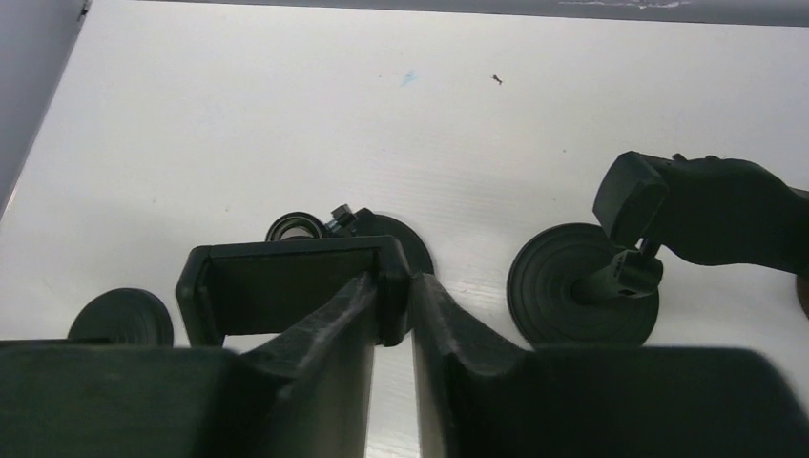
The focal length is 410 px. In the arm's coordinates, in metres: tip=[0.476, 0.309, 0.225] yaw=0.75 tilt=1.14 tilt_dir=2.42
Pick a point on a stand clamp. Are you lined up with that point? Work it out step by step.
Stand clamp: at (277, 286)
Where the gripper would land if lowered vertically: (394, 277)
Gap right in the image ≈ -0.039 m
Gap up in the image ≈ -0.003 m
Image right, in the arm's axes = (cos(yaw), sin(yaw)) = (cos(0.75), sin(0.75)) = (0.732, 0.682)
Image up, in the arm's axes = (-sin(yaw), cos(yaw)) = (-0.682, 0.732)
Move = gap right × image right + gap up × image up = -0.039 × (0.732, 0.682) + (-0.003) × (-0.682, 0.732) = (-0.027, -0.029) m
Target = tip + move = (0.476, 0.309) + (-0.027, -0.029) = (0.449, 0.280) m
Distance to move = √((-0.027)² + (-0.029)²) = 0.040 m
Lined up (within 0.02 m)? 0.040 ≥ 0.02, so no
